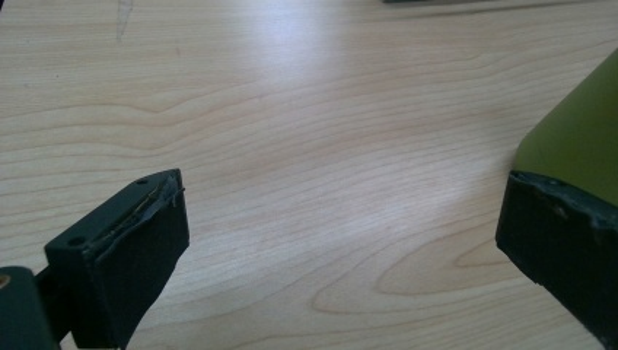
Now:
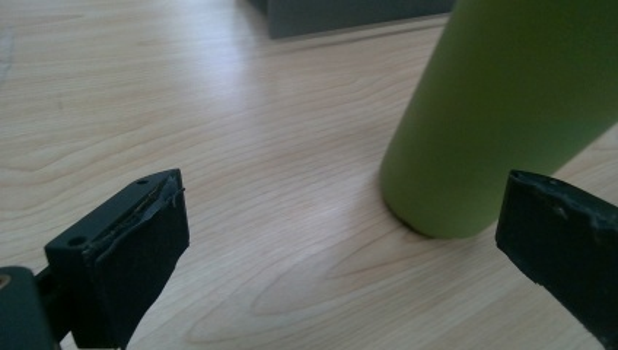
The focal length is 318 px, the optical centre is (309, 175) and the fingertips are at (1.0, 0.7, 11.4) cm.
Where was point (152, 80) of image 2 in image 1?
[264, 35]
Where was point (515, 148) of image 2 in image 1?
out of view
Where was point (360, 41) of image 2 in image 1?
[482, 13]
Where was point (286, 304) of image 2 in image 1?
[414, 285]
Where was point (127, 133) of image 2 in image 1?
[243, 85]
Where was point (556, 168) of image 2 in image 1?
out of view
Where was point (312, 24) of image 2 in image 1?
out of view
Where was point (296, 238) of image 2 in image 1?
[422, 217]
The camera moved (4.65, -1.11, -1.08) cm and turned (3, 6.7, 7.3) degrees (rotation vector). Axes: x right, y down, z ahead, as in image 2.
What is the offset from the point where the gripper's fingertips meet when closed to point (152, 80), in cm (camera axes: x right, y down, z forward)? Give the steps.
Same point in image 1: (264, 35)
Lens distortion: small
With the camera's turn undone = (264, 35) rotated by (-3, -6.7, -7.3) degrees = (210, 60)
Disparity in x = 210 - 152 = 58 px
Pixels from centre = 210 - 309 = -99 px
Depth = (focal length × move right - pixels from centre × move ahead) / disparity = (318 × 4.65 - (-99) × (-1.08)) / 58 = (1478.7 - 106.92) / 58 = 1371.78 / 58 = 23.7 cm
Right of the camera ≈ -11.8 cm
Down from the camera ≈ -7.1 cm
From the fingertips = (right, down, depth) - fingertips = (-11.8, -7.1, 23.7) - (1.0, 0.7, 11.4) = (-12.8, -7.8, 12.3) cm
Between the fingers? no
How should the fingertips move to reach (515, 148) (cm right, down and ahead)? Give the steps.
Same point in image 1: out of view, so can't triangulate
Depth by eye ≈ 12.0 cm
Right of the camera = (x - centre x) × depth / focal length = (515 - 309) × 12.0 / 318 = 7.8 cm
Down from the camera = (y - centre y) × depth / focal length = (148 - 175) × 12.0 / 318 = -1.0 cm
From the fingertips = (right, down, depth) - fingertips = (7.8, -1.0, 12.0) - (1.0, 0.7, 11.4) = (6.8, -1.7, 0.6) cm
Between the fingers? no
